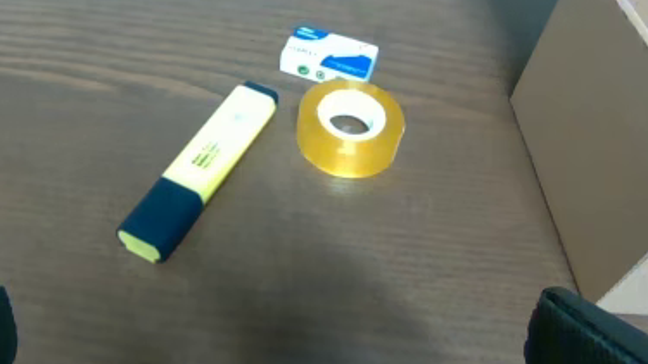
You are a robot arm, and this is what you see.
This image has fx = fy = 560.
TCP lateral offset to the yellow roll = right 39 mm
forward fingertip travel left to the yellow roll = 174 mm
